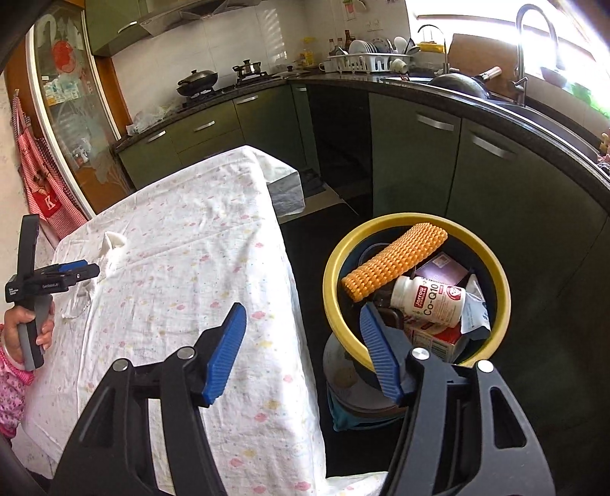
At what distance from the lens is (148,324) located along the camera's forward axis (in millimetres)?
200

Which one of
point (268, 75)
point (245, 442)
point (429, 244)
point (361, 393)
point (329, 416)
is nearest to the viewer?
point (245, 442)

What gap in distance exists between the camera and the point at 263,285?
213 millimetres

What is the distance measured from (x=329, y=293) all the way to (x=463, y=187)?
19.65 inches

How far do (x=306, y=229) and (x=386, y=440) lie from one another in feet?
3.632

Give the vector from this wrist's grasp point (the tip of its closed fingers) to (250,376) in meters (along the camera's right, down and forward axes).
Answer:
(-0.040, 0.057, 0.024)

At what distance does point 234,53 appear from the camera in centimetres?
135.0

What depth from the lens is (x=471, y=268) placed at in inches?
10.43

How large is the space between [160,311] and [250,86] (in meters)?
1.524

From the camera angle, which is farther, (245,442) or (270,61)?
(270,61)

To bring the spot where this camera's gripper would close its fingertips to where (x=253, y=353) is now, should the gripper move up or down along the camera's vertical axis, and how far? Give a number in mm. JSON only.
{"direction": "down", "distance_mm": 43}

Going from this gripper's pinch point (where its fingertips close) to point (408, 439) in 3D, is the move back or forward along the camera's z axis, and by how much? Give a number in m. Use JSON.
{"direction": "back", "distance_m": 0.089}

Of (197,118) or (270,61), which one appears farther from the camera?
(270,61)

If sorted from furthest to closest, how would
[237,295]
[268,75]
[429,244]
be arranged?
[268,75], [429,244], [237,295]

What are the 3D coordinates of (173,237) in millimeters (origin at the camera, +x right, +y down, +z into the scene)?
(-184, -18, 297)

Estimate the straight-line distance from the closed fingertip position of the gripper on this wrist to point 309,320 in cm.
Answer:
84.2

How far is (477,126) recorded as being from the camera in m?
0.358

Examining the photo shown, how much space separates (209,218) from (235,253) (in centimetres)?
9.7

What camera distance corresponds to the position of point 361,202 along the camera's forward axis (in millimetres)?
1127

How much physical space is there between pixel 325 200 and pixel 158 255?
1294 mm

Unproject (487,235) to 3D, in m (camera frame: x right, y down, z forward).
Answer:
(0.469, -0.037, 0.461)

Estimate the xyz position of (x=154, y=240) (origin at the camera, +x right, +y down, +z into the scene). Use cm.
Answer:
(-22.5, -1.5, 30.4)

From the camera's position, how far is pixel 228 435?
121 mm

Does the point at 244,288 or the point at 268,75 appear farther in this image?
the point at 268,75

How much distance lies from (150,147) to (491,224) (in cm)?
177.6

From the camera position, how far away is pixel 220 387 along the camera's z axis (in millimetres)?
73

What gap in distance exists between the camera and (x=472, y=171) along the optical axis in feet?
1.418
